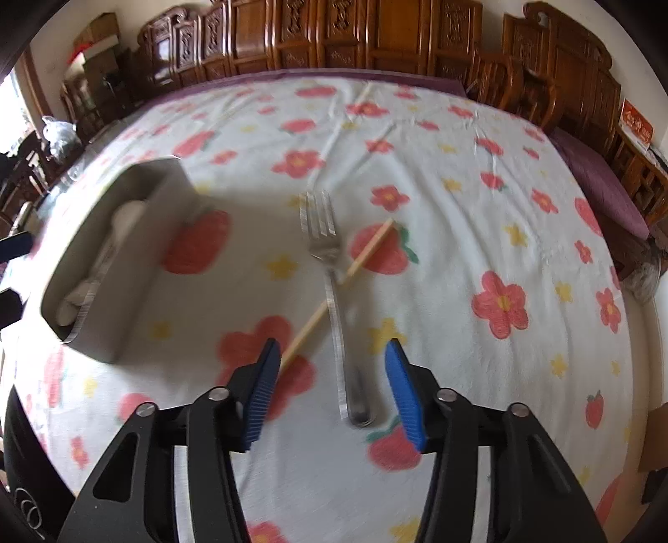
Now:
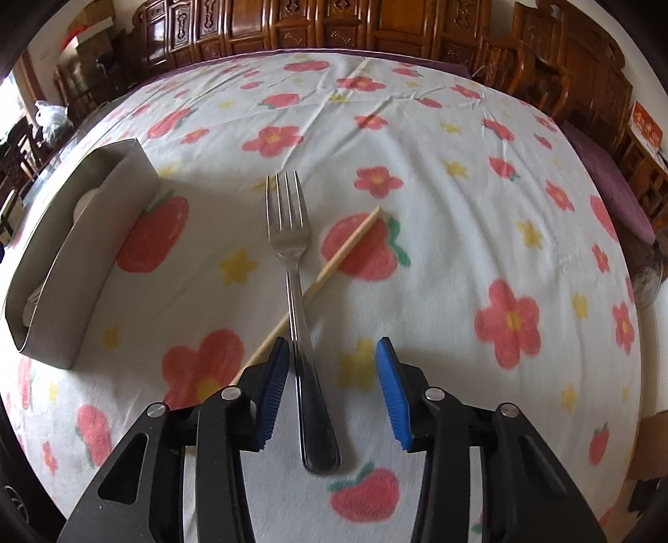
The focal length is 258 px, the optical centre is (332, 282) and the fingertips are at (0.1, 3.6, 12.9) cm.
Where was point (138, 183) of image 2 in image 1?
[181, 198]
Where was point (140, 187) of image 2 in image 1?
[182, 202]
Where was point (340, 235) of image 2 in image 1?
[362, 240]
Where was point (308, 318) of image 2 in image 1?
[343, 304]
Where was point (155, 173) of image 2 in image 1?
[193, 190]
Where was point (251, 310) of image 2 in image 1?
[297, 300]
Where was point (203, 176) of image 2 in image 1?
[239, 193]
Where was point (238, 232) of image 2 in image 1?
[279, 240]
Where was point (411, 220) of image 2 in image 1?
[418, 228]
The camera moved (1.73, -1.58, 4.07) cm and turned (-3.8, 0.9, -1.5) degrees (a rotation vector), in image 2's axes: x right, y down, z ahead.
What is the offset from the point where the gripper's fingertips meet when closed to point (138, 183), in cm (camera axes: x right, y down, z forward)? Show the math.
In image 1: (181, 198)
Lens distortion: too large to triangulate
Depth ~ 16.1 cm
Right of the camera ~ -16.6 cm
Down from the camera ~ -8.4 cm
From the fingertips = (right, down, depth) - fingertips = (-16.6, -8.4, 16.1) - (0.1, 3.6, 12.9) = (-16.7, -12.0, 3.2) cm
Would closing now pinch that exact spot? no
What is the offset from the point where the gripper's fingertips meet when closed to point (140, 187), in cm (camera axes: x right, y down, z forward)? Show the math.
In image 1: (182, 202)
Lens distortion: too large to triangulate
Depth ~ 16.5 cm
Right of the camera ~ -16.6 cm
Down from the camera ~ -8.1 cm
From the fingertips = (right, down, depth) - fingertips = (-16.6, -8.1, 16.5) - (0.1, 3.6, 12.9) = (-16.7, -11.7, 3.6) cm
Would closing now pinch that exact spot? no
